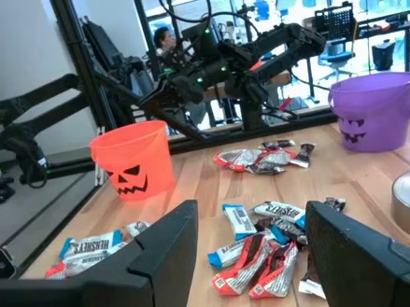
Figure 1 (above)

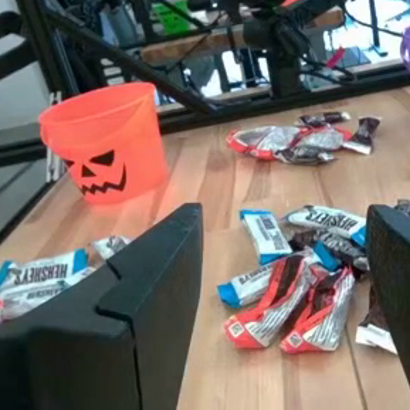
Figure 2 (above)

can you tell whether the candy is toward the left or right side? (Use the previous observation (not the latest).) right
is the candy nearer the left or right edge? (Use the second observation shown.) right
